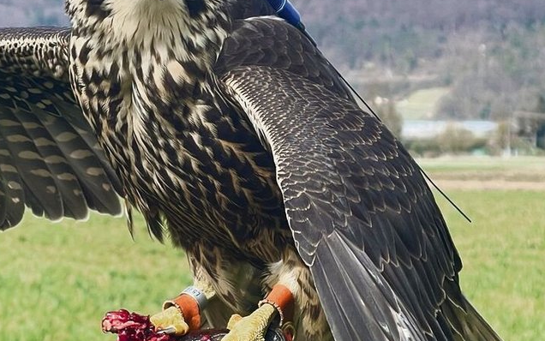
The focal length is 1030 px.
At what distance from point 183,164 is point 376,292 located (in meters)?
0.77

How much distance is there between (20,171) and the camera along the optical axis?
145 inches

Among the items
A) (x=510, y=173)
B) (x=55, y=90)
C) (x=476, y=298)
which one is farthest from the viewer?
(x=510, y=173)

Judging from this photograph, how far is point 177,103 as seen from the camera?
2.80 m

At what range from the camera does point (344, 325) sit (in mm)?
2156

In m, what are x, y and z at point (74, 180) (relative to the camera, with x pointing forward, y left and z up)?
(3.73, 0.72, -0.03)

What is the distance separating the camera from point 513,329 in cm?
683

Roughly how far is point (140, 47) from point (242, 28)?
1.01ft

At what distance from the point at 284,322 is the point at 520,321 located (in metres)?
4.64

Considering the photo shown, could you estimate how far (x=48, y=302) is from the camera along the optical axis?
23.8ft

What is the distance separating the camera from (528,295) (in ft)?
27.5

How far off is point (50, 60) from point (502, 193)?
22934 mm

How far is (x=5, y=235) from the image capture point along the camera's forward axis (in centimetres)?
1301

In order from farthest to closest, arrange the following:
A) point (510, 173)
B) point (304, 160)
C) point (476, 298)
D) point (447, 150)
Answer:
1. point (447, 150)
2. point (510, 173)
3. point (476, 298)
4. point (304, 160)

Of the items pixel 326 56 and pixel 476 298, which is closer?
pixel 326 56

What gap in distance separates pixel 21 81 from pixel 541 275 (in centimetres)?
698

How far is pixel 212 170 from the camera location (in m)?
2.78

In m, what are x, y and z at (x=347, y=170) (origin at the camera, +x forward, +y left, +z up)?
(2.45, -0.17, 0.00)

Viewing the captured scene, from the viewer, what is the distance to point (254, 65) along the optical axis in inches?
109

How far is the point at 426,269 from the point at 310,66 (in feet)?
2.14

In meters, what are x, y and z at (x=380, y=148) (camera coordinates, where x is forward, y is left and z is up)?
(2.70, -0.27, 0.06)

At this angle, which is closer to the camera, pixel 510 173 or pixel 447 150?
pixel 510 173

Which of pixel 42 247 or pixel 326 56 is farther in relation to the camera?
pixel 42 247
